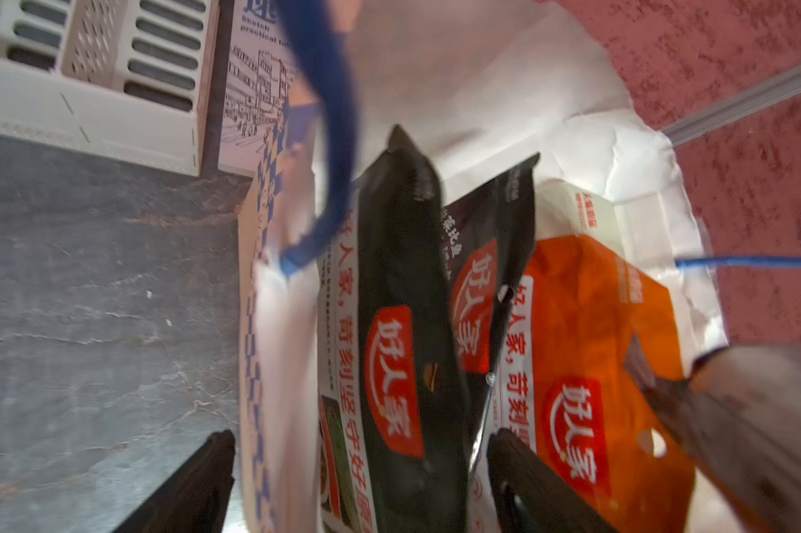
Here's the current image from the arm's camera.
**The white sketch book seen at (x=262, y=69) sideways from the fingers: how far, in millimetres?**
114 mm to the left

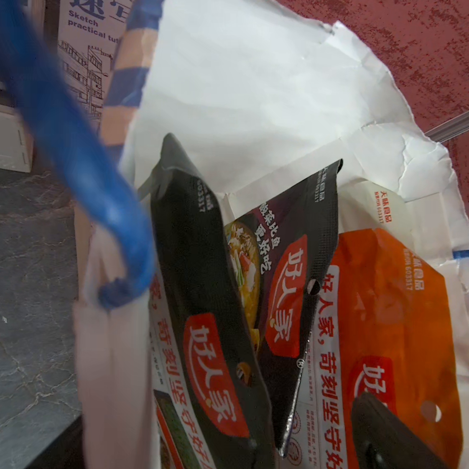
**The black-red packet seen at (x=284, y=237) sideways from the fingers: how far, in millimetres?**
35 mm to the right

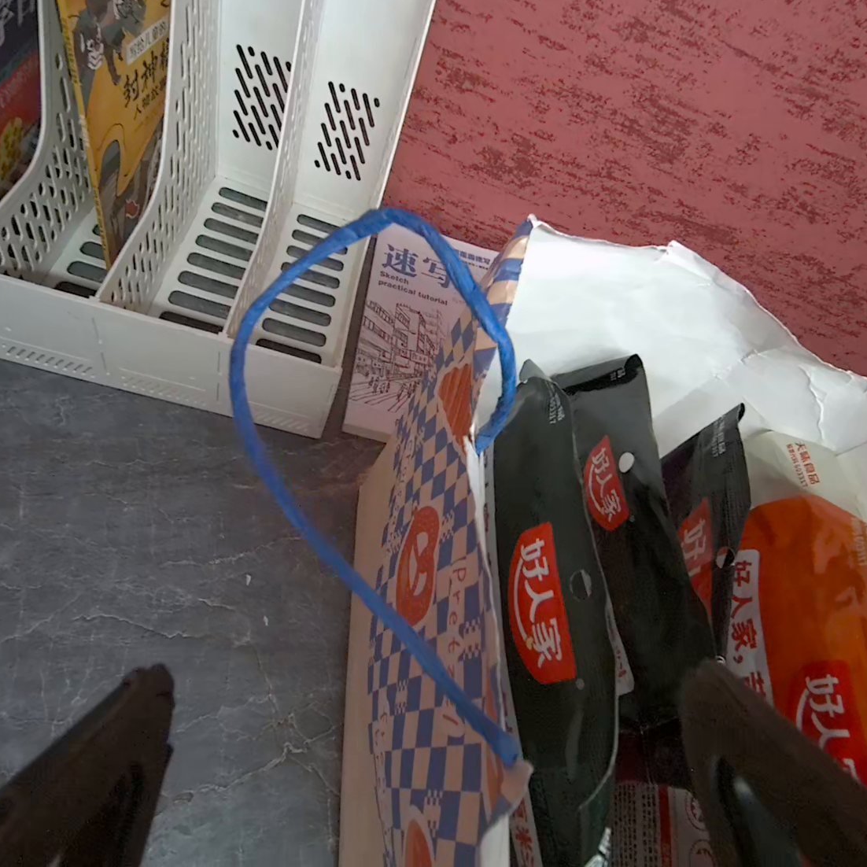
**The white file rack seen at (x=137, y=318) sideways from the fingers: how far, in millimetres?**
187 mm to the left

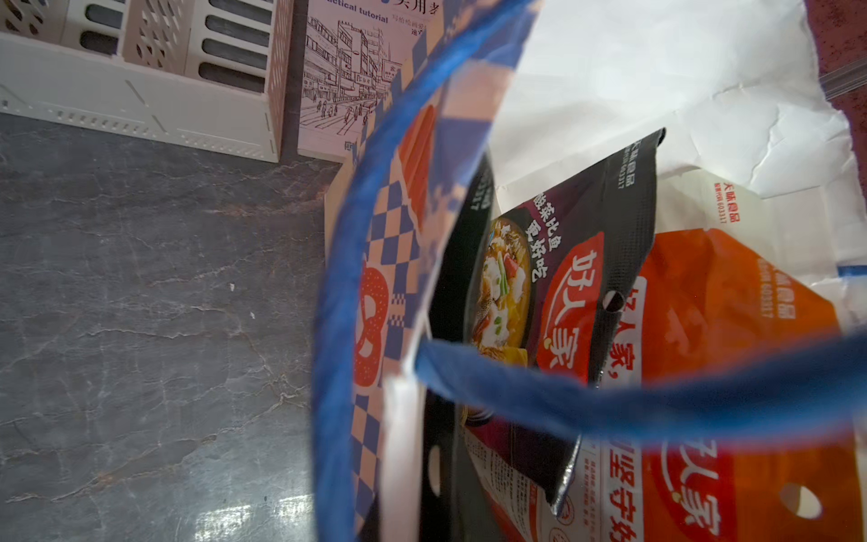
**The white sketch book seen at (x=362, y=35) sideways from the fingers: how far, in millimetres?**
74 mm to the left

